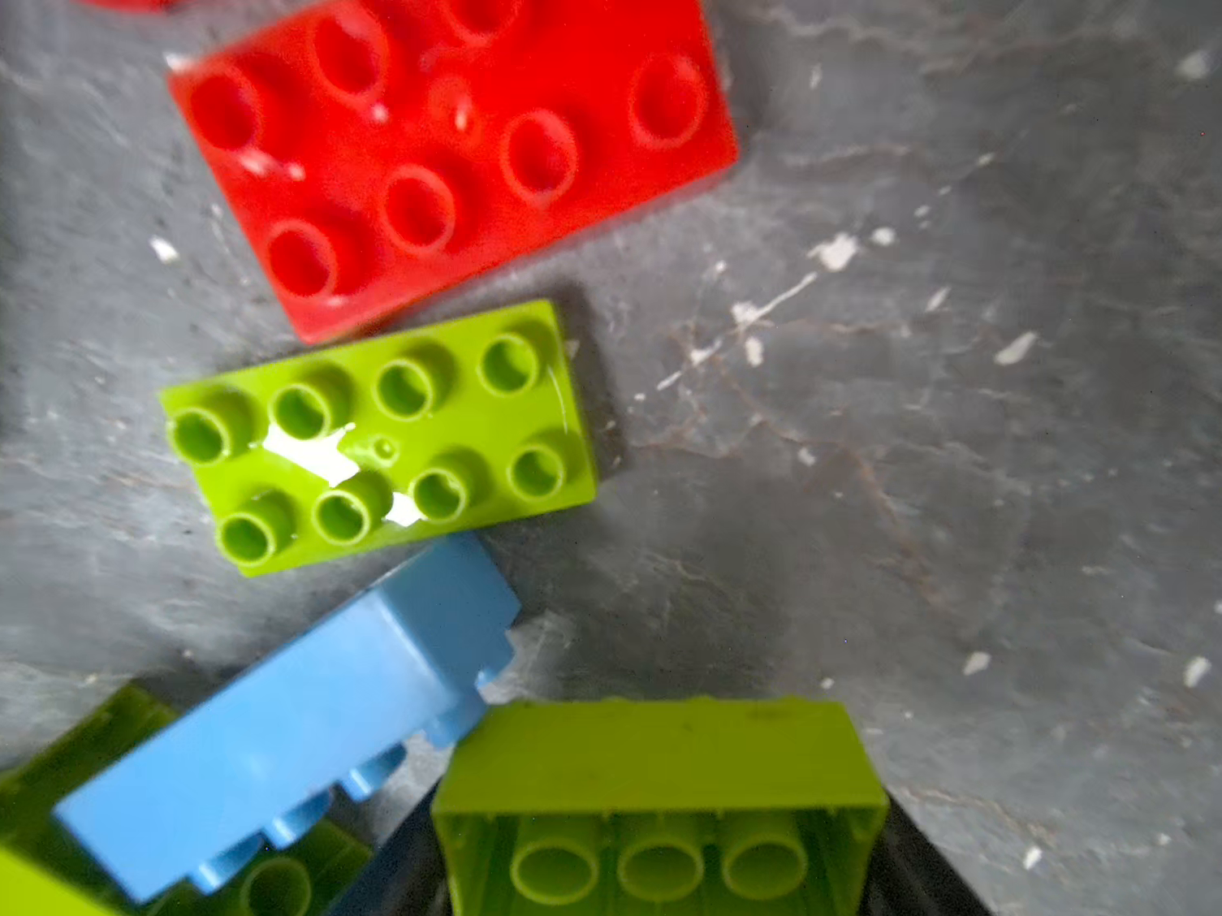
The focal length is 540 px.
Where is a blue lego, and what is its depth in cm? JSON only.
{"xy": [381, 675], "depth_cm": 7.7}
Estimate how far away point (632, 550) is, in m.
0.107
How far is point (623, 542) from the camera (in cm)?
10.6
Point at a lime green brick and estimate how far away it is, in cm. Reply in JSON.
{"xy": [425, 424], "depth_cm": 8.8}
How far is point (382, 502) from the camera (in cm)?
9.0
